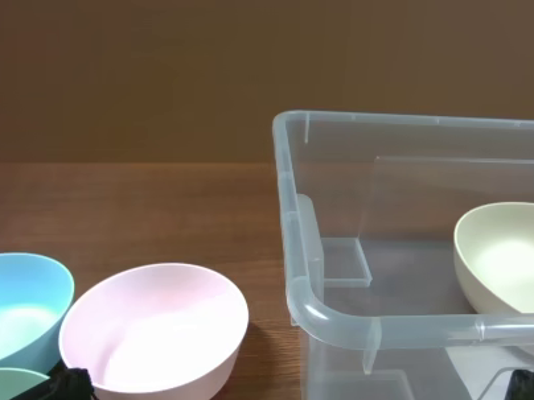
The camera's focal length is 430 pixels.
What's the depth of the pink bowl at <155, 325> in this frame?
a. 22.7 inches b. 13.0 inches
b
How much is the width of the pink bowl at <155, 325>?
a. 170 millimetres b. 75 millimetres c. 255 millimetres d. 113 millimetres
d
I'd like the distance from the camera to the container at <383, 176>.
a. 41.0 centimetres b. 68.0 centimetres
a
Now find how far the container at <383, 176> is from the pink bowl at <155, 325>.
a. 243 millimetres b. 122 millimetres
a
